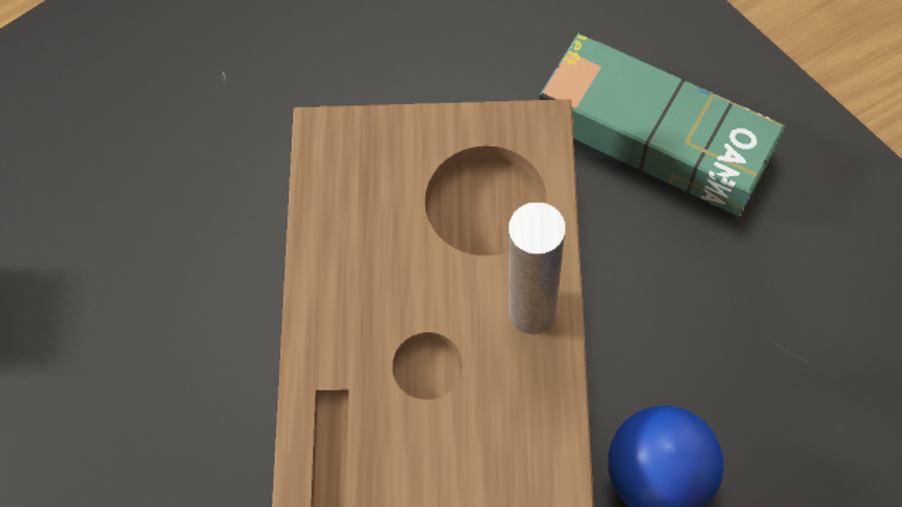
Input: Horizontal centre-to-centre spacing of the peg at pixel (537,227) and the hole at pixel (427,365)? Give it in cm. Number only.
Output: 3.3
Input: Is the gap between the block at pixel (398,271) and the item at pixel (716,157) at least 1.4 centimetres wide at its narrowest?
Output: no
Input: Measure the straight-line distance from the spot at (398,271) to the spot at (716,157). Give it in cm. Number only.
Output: 10.8
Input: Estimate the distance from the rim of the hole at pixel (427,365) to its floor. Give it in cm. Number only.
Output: 0.6
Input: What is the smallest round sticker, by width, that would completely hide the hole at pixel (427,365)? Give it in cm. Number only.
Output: 1.9
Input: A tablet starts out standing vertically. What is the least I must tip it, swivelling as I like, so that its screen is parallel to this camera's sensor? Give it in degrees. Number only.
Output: 67
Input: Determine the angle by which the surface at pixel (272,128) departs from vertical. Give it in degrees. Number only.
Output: 90
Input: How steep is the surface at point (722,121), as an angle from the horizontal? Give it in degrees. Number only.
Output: 0
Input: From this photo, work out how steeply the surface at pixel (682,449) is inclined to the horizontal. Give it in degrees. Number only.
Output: 10
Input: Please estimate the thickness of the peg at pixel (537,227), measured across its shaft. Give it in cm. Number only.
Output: 1.3
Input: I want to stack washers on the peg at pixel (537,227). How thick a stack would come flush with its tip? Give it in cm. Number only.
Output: 5.7
